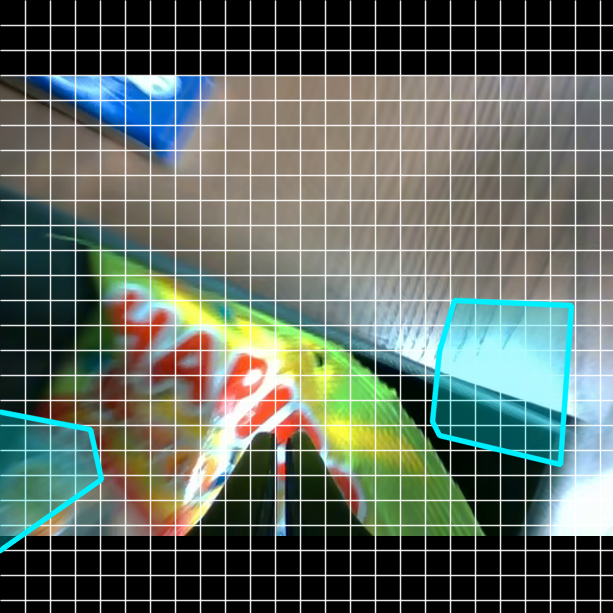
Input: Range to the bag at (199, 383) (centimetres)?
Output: 12.1 cm
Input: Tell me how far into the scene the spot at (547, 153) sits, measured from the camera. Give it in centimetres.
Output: 18.6 cm
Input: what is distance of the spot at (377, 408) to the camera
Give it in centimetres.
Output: 11.5 cm
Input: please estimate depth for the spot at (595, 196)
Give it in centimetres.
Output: 19.2 cm
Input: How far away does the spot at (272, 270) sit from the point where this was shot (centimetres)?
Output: 15.8 cm
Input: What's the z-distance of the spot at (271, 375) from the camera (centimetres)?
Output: 12.8 cm
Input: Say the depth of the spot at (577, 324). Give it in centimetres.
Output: 19.0 cm
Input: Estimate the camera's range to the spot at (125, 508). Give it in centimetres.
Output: 11.9 cm
